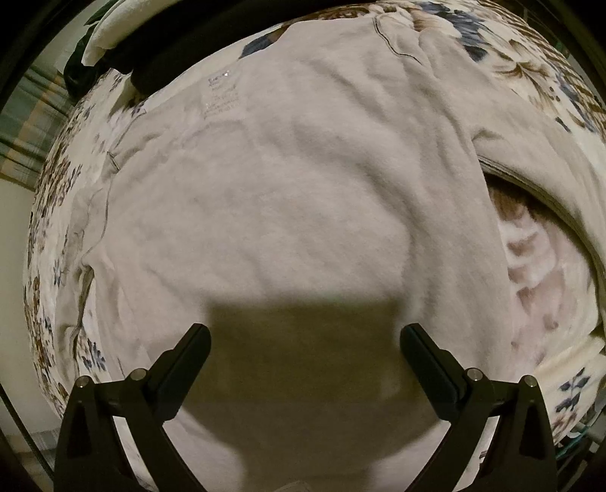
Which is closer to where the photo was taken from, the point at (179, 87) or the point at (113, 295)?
point at (113, 295)
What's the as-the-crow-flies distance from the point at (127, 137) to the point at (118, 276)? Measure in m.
0.159
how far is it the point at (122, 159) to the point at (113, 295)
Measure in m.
0.138
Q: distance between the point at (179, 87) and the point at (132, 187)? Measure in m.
0.122
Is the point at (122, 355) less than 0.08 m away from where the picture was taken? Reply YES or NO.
NO.
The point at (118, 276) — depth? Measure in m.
0.140
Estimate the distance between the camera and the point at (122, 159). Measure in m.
0.169
